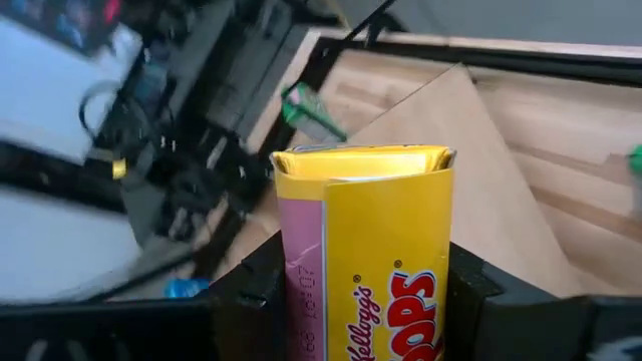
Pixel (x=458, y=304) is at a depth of 7 cm.
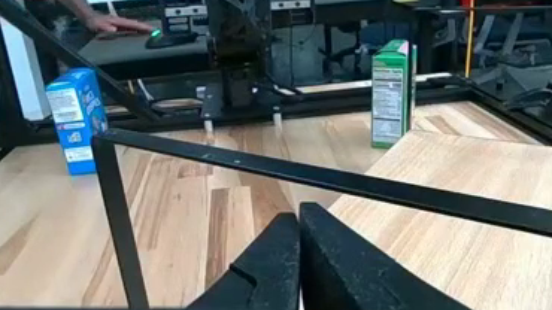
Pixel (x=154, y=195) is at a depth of 55 cm.
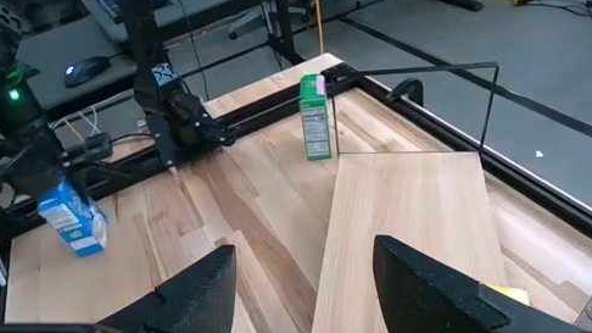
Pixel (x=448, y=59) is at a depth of 271 cm.
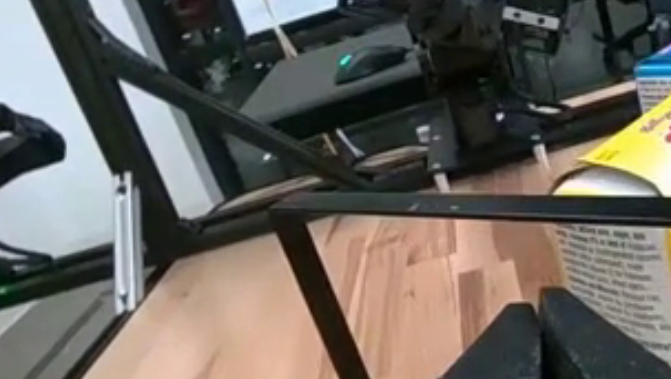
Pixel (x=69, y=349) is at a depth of 71 cm.
